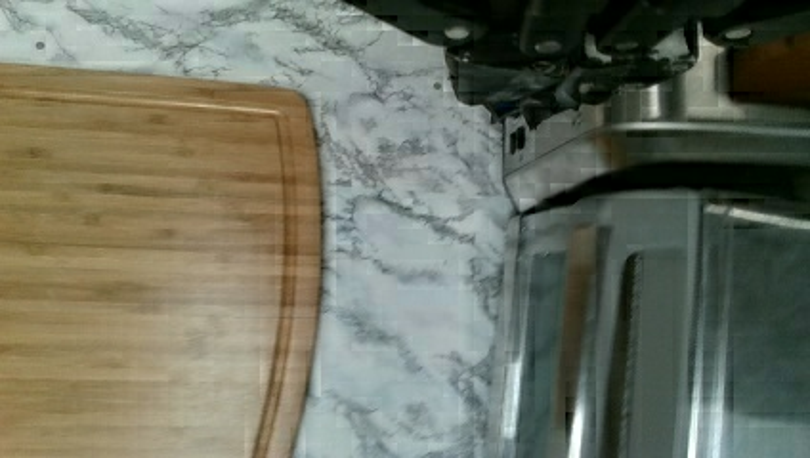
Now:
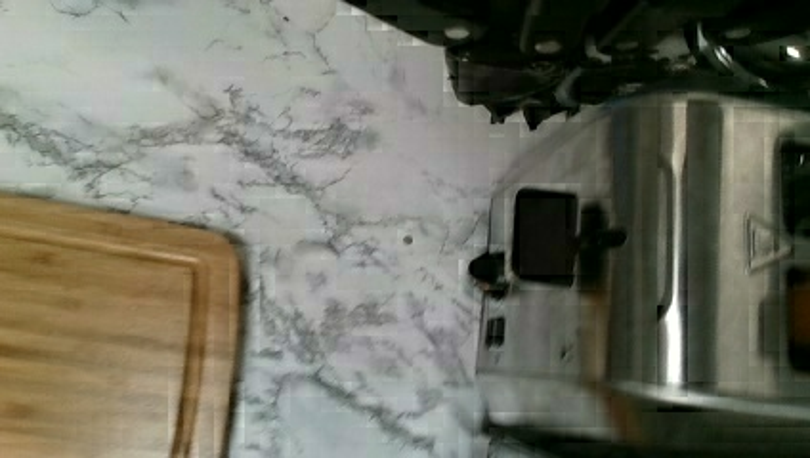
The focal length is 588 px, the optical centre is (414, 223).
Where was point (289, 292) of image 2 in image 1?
[348, 135]
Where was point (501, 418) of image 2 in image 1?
[526, 203]
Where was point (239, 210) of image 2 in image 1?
[299, 73]
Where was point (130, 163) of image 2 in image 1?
[206, 41]
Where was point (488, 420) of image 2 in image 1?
[515, 210]
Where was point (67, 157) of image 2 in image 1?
[155, 41]
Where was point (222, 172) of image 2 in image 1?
[281, 43]
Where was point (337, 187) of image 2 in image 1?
[374, 47]
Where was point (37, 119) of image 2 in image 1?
[124, 12]
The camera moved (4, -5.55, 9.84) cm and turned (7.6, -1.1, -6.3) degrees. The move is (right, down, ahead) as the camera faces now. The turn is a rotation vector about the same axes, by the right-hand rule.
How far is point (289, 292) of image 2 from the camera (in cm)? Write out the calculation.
Same point in image 1: (348, 135)
Lens distortion: small
With the camera's turn undone = (348, 135) rotated by (-7.6, 1.1, 6.3) degrees = (366, 208)
Shift in y = 208 - 292 = -84 px
Pixels from centre = 208 - 223 = -15 px
Depth = (focal length * move down - pixels from centre * move ahead) / shift = (588 * (-5.55) - (-15) * 9.84) / (-84) = (-3263.4 - (-147.6)) / (-84) = -3115.8 / (-84) = 37.1 cm
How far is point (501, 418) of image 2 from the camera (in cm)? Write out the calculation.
Same point in image 1: (526, 203)
Lens distortion: small
With the camera's turn undone = (526, 203) rotated by (-7.6, 1.1, 6.3) degrees = (536, 294)
Shift in y = 294 - 418 = -124 px
Pixels from centre = 294 - 223 = 71 px
Depth = (focal length * move down - pixels from centre * move ahead) / shift = (588 * (-5.55) - 71 * 9.84) / (-124) = (-3263.4 - 698.64) / (-124) = -3962.04 / (-124) = 32.0 cm
